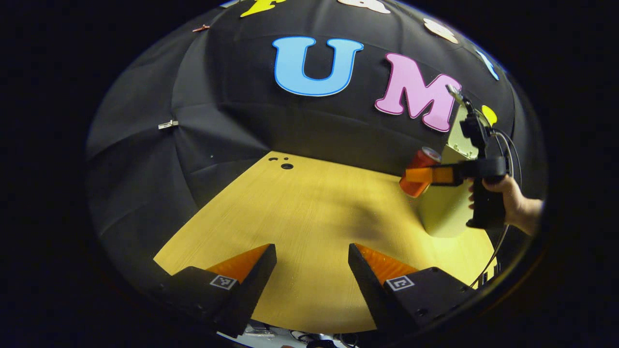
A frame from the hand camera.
Input: What distance is the spot at (375, 141) from the camera at (cm)? Roughly is fine. Answer in JSON.
Output: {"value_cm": 59}
Input: Distance of the spot at (364, 104) from the lens (cm)? Roughly is fine. Answer in JSON.
Output: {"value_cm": 49}
Input: distance from camera to the spot at (320, 256) (cm)? Roughly is fine. Answer in JSON.
Output: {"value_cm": 30}
Input: Which of the spot at (329, 106) and the spot at (293, 167) is at the greater distance from the camera? Answer in JSON.
Output: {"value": "spot at (293, 167)"}
